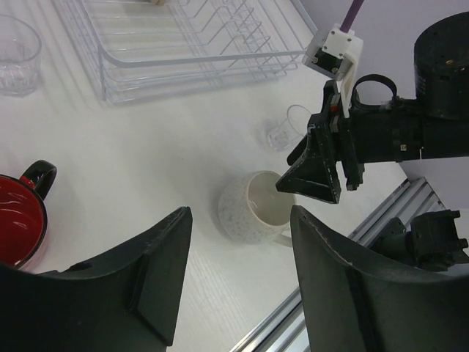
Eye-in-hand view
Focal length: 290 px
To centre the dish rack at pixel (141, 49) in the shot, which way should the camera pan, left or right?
left
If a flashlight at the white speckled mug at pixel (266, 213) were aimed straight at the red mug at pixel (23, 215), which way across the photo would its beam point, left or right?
left
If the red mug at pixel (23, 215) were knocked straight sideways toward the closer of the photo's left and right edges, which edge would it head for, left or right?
left
